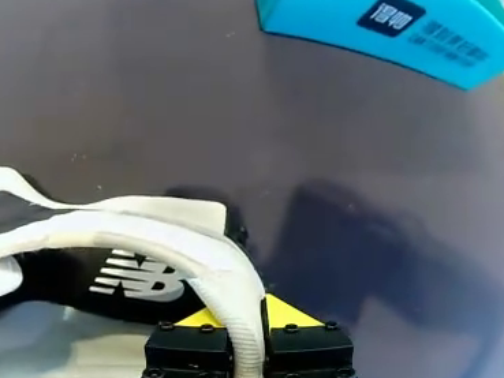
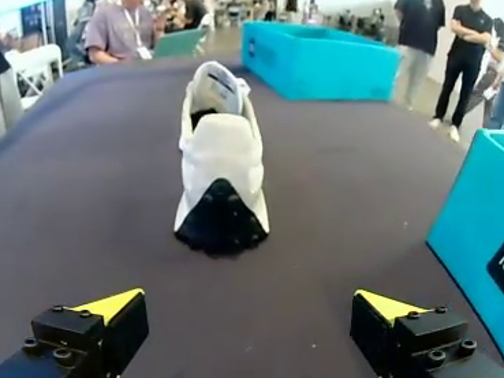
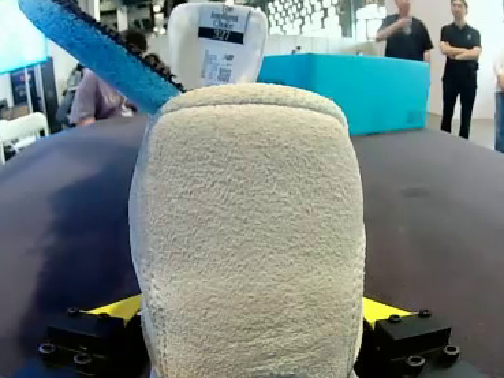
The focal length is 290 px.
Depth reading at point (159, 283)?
approx. 0.066 metres
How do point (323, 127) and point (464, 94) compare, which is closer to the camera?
point (323, 127)
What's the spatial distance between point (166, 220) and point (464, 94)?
approx. 3.060 metres
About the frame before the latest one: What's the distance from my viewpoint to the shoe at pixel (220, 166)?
approx. 0.219 metres
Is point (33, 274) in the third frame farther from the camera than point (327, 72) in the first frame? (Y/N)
N
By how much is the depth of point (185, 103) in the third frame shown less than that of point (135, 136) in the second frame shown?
0.364 metres
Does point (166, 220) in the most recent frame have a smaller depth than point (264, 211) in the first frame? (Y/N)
Y
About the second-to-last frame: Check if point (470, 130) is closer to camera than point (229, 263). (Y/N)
N
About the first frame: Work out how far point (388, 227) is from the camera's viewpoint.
approx. 0.257 metres
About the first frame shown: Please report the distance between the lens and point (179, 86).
approx. 0.217 metres
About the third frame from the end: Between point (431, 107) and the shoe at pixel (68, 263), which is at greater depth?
point (431, 107)
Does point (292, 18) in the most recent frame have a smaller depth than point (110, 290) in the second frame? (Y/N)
N
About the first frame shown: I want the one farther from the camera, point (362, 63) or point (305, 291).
point (362, 63)
